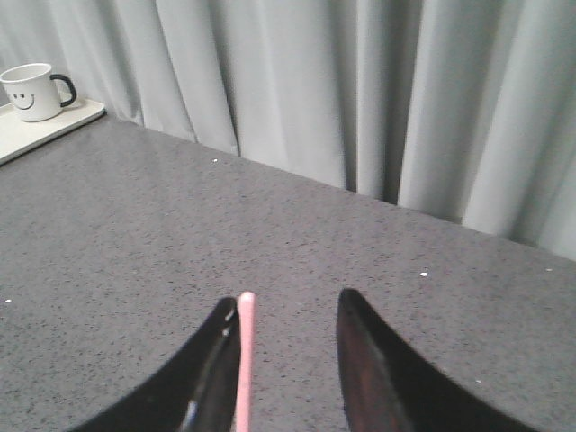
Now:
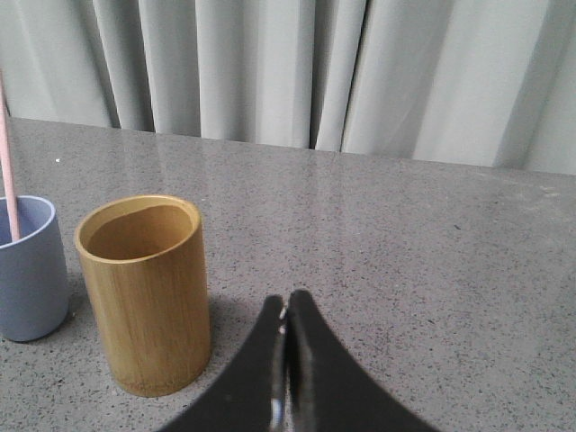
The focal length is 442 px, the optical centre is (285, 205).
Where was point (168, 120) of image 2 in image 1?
[421, 192]
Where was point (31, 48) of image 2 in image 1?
[270, 91]
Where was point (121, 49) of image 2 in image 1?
[377, 103]
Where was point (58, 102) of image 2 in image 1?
[290, 152]
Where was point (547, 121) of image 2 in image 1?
out of view
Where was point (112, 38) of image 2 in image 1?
[369, 90]
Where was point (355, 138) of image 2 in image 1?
out of view
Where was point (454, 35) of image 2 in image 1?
out of view
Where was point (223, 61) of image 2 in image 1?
[531, 137]
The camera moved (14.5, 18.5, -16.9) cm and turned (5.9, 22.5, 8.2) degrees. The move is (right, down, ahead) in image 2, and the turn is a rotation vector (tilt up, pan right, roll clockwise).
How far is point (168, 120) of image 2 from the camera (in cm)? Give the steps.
Same point in image 1: (421, 192)
Lens distortion: small
With the camera's turn undone = (421, 192) rotated by (-5.9, -22.5, -8.2) degrees = (244, 231)
Disparity in y = 231 - 120 = 111 px
Pixels from centre = 231 - 205 = 26 px
Depth = (focal length · move down - pixels from centre · move ahead) / disparity = (442 · 18.5 - 26 · (-16.9)) / 111 = (8177 - (-439.4)) / 111 = 8616.4 / 111 = 77.6 cm
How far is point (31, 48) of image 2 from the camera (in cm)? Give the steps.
Same point in image 1: (270, 91)
Lens distortion: small
With the camera's turn undone = (270, 91) rotated by (-5.9, -22.5, -8.2) degrees = (72, 146)
Disparity in y = 146 - 48 = 98 px
Pixels from centre = 146 - 205 = -59 px
Depth = (focal length · move down - pixels from centre · move ahead) / disparity = (442 · 18.5 - (-59) · (-16.9)) / 98 = (8177 - 997.1) / 98 = 7179.9 / 98 = 73.3 cm
